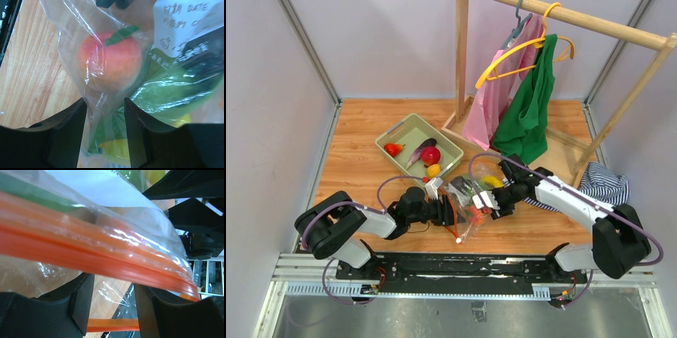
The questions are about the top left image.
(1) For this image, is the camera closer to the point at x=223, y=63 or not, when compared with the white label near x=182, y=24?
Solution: no
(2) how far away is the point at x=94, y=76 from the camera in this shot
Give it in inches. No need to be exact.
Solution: 6 in
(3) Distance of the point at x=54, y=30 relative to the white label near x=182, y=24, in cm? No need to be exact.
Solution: 15 cm
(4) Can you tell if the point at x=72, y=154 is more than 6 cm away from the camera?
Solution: yes
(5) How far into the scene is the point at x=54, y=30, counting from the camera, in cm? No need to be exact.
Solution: 18 cm
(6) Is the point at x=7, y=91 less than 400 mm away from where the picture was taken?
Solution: yes
